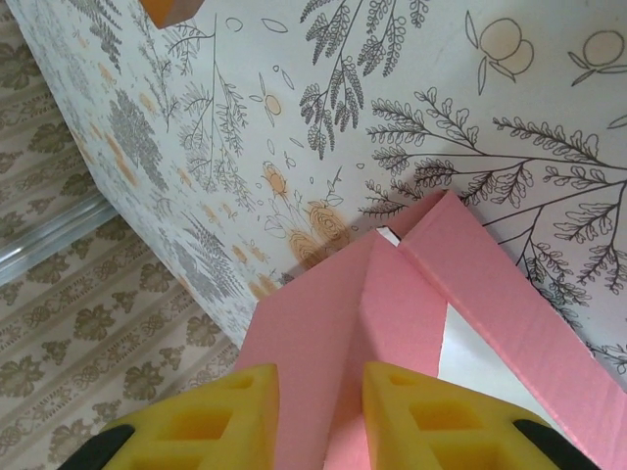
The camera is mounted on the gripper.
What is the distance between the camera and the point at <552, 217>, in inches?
about 4.1 inches
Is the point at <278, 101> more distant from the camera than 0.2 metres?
no
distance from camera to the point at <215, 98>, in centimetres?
about 19.7 centimetres
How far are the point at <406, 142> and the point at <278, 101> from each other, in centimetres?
about 6.3 centimetres
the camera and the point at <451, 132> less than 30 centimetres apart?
yes
